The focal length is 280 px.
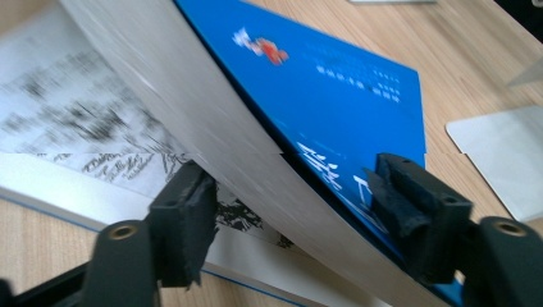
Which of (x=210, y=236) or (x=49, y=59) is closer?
(x=210, y=236)

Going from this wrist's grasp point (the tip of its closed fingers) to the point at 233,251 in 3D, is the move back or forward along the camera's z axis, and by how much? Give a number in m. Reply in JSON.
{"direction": "forward", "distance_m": 0.026}

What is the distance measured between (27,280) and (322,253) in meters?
0.121

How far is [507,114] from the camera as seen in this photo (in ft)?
0.808

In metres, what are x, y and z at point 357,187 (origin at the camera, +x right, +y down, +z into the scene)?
(0.031, 0.012, 0.098)

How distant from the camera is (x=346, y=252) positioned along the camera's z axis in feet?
0.275

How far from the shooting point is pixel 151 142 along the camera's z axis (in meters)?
0.156

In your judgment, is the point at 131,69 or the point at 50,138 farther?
the point at 50,138

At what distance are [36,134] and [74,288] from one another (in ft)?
0.396

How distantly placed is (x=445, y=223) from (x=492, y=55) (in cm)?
32.3

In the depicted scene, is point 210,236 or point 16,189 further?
point 16,189

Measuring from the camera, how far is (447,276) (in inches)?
2.85

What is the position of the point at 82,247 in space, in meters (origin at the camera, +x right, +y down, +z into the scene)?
(-0.084, 0.042, 0.124)

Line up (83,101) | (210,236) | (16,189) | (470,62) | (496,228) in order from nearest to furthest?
(496,228) < (210,236) < (16,189) < (83,101) < (470,62)

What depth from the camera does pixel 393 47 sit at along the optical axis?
25.9cm

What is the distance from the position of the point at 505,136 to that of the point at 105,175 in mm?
294

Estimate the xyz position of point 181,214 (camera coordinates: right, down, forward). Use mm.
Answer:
(-21, 14, 66)

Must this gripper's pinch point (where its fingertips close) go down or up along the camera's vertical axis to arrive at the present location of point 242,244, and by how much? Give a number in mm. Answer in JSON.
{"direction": "down", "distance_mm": 40}

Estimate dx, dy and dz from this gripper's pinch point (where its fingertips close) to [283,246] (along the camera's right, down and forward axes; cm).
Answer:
(-0.2, 4.2, 3.2)

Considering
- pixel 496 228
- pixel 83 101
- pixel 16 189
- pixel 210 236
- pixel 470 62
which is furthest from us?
pixel 470 62

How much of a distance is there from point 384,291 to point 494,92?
26.9cm

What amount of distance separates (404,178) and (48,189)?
0.154 meters

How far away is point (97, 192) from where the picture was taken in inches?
5.36

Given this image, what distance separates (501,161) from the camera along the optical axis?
0.213m

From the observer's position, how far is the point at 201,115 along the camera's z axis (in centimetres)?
7.8

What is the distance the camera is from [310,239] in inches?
3.31

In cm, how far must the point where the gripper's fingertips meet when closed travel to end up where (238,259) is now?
5.7
